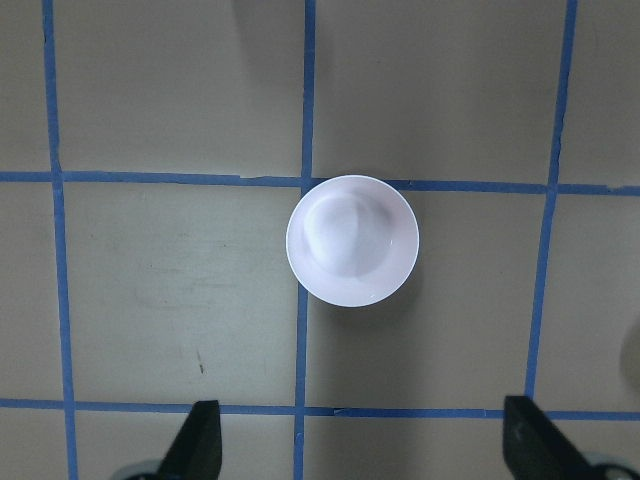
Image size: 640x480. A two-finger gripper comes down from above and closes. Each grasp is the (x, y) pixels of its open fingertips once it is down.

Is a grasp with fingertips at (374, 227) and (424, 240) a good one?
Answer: Yes

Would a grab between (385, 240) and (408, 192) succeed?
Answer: No

